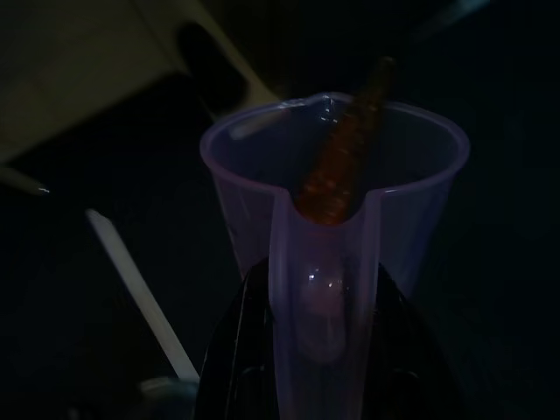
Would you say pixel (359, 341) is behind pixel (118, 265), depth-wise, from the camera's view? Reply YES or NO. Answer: NO.
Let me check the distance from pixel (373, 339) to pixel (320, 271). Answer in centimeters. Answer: 2
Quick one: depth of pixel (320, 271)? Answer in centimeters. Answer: 9
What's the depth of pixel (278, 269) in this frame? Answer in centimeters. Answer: 8
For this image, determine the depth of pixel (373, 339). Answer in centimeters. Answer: 7
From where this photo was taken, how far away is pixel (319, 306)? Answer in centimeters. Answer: 9
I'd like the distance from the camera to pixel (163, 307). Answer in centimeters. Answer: 64
